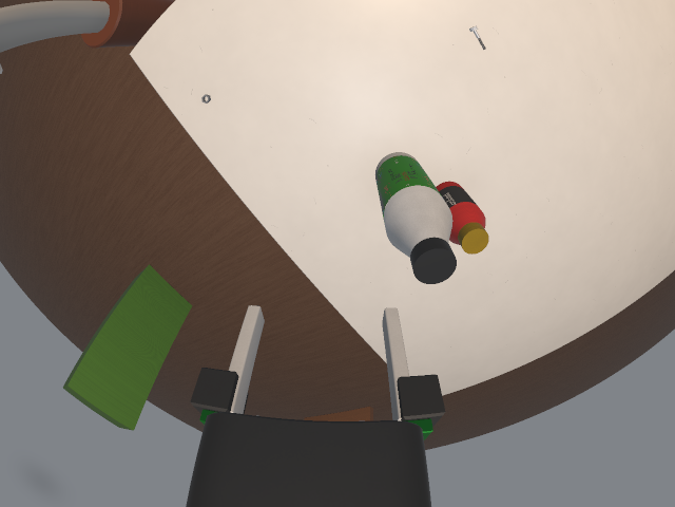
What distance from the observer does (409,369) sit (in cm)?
56.4

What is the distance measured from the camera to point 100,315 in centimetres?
190.3

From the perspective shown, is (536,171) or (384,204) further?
(536,171)

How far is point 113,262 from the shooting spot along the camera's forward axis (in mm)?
1486

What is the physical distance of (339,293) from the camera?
17.11 inches

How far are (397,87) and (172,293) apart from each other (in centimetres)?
175.8

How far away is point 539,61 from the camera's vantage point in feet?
0.69

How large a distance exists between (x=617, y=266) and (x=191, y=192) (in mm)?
1555

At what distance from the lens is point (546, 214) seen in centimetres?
32.9

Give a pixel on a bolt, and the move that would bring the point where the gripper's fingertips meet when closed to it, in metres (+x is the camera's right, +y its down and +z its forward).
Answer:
(478, 37), offset (0.159, -0.263, 0.060)

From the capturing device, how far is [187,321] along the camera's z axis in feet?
5.80

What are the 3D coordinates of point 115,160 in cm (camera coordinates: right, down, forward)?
(-115.9, -48.7, 106.6)

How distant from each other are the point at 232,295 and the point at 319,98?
1.49 metres

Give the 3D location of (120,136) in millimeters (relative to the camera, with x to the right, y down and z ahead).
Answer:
(-1075, -578, 996)

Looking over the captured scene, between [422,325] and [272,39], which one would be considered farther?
[422,325]

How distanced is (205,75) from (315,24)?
0.14m

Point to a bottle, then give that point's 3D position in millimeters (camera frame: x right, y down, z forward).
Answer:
(416, 217), at (56, -26, 193)

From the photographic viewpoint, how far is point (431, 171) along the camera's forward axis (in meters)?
0.31
